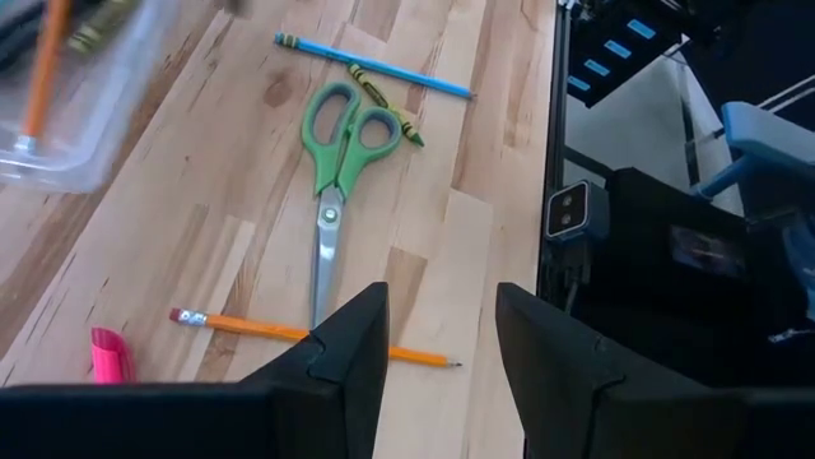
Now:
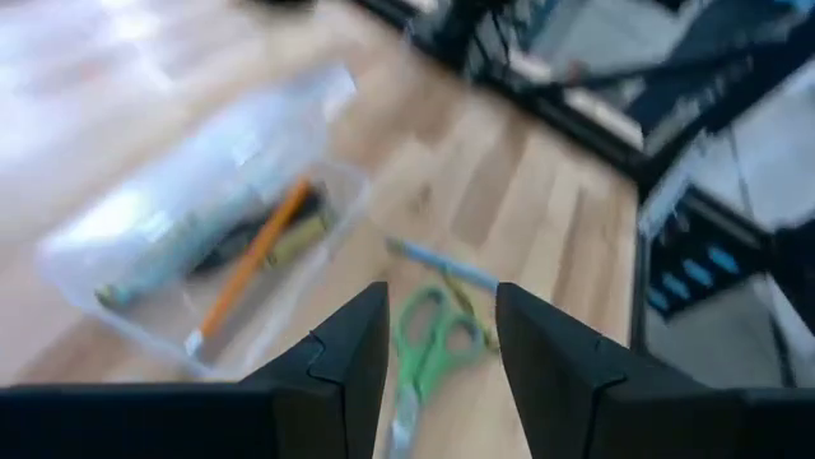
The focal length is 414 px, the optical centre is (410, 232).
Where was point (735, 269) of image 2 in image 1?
[653, 35]
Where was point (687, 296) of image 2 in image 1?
[606, 72]
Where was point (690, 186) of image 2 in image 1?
out of view
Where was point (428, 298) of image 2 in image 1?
[335, 96]
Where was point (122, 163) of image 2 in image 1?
out of view
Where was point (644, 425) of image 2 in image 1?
on the gripper
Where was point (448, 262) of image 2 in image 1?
[355, 58]
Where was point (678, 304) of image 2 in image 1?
[597, 82]
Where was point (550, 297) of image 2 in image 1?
[468, 81]
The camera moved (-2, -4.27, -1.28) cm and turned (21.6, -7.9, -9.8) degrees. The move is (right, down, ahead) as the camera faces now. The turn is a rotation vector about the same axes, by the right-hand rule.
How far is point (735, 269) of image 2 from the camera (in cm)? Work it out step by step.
Same point in image 1: (653, 35)
Lens distortion: small
With the camera's turn undone = (653, 35) rotated by (-21.6, 7.9, 9.8) degrees = (730, 242)
Parallax in y = 242 - 269 = -27 px
Pixels from centre = 242 - 232 = 10 px
Depth = (focal length * move down - pixels from centre * move ahead) / parallax = (414 * (-4.27) - 10 * (-1.28)) / (-27) = (-1767.78 - (-12.8)) / (-27) = -1754.98 / (-27) = 65.0 cm
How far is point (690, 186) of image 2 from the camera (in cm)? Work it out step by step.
Same point in image 1: out of view, so can't triangulate
Depth ~ 65.4 cm
